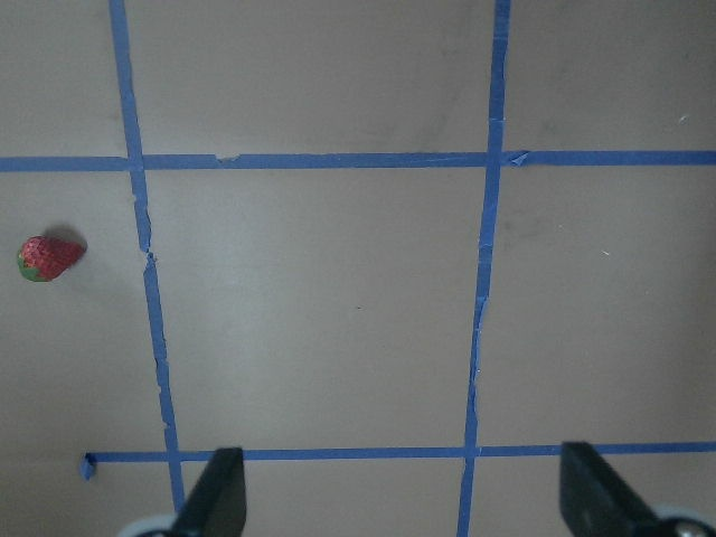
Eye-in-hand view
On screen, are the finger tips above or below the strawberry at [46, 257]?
below
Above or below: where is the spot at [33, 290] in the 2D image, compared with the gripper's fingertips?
above
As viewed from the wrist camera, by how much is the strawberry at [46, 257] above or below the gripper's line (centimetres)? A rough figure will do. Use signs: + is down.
-5
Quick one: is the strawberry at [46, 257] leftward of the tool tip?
yes
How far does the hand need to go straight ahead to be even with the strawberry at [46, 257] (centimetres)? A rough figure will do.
19
